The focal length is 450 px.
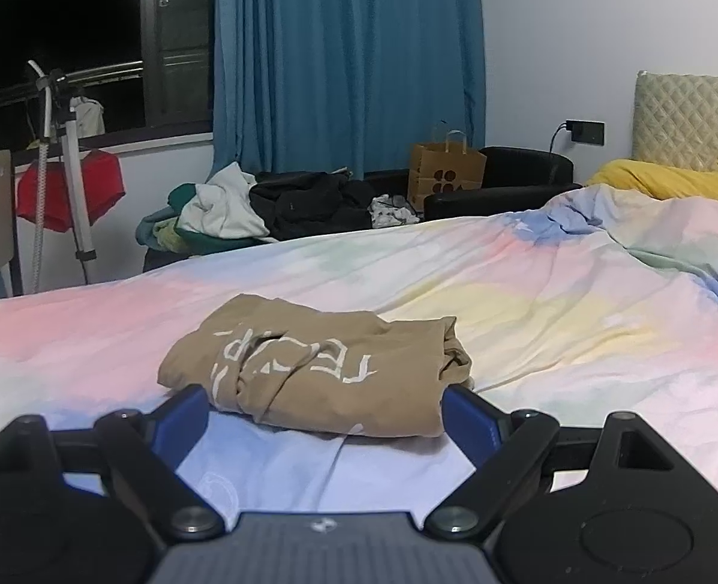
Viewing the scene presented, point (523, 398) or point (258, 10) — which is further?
point (258, 10)

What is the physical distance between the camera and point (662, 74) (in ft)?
3.48

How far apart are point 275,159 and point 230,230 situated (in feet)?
1.90

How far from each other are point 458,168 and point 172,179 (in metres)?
1.22

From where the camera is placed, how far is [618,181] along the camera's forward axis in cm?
114.9

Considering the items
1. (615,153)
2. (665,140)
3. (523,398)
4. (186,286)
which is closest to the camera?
(523,398)

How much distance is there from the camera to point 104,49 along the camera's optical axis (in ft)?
5.22

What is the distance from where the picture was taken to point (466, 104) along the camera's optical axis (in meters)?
2.06

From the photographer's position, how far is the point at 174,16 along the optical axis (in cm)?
155.0

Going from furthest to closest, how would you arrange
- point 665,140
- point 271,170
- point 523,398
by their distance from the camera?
point 271,170 → point 665,140 → point 523,398

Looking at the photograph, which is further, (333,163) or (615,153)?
(333,163)

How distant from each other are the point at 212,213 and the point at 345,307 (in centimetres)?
86.8

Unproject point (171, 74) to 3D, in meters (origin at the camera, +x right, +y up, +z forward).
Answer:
(-0.807, 0.956, 1.649)

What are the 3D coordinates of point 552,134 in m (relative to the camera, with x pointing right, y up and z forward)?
(0.855, 0.677, 1.728)

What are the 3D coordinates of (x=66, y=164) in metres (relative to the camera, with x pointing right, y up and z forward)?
(-0.841, 0.369, 1.044)

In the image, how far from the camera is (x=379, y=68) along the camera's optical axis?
1.80 metres

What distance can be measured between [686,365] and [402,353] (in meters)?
0.35

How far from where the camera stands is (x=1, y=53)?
1.35 meters

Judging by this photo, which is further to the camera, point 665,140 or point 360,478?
point 665,140

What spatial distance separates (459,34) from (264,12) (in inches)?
38.20

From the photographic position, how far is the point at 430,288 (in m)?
0.66

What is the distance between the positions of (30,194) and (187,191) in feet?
1.91

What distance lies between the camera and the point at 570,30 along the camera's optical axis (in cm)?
143.5
